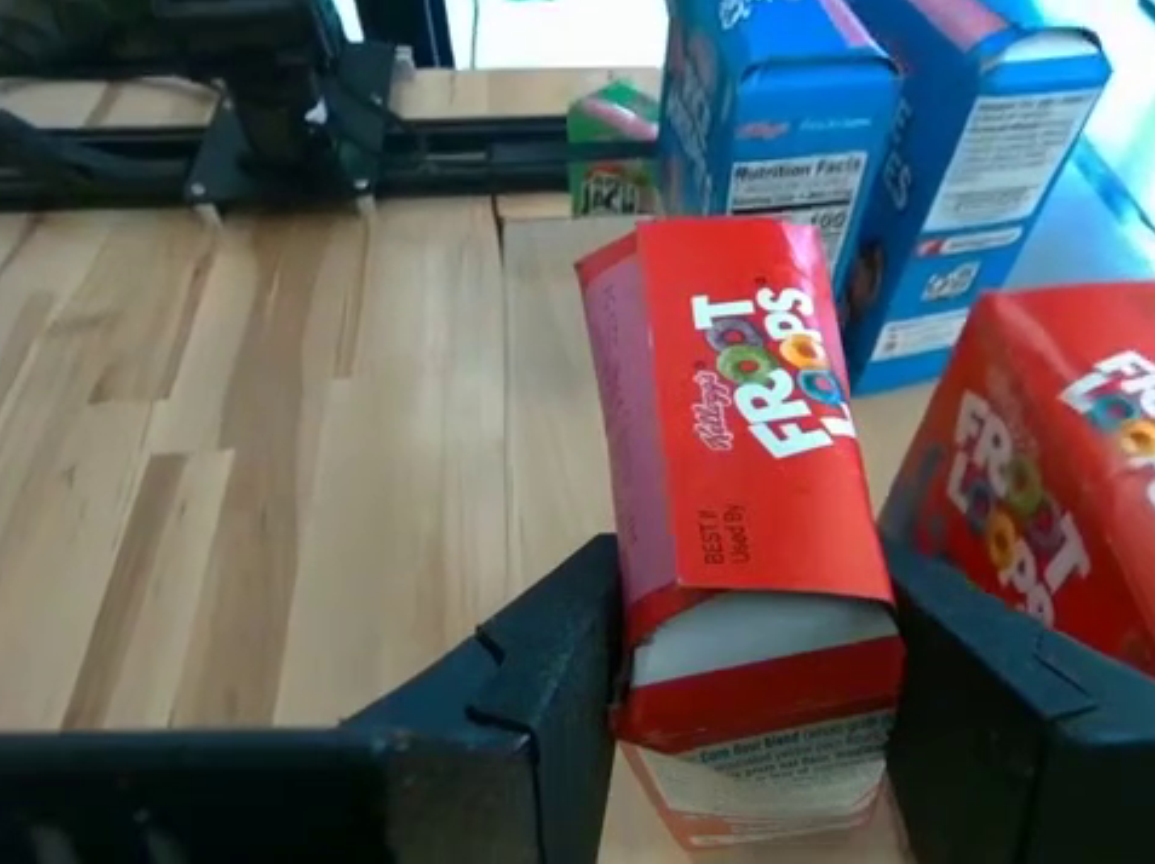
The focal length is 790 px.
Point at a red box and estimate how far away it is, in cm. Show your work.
Pixel: (751, 511)
Edges: (617, 540), (873, 518)
Size in pixels = √((873 − 617)² + (540 − 518)²) = 257 px
Physical size ≈ 2.9 cm
Distance from the camera = focal length × physical size ÷ size in pixels = 790 × 2.9 ÷ 257 = 8.9 cm
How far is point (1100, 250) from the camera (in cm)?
196.8
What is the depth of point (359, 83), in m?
0.605
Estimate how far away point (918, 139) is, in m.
0.209
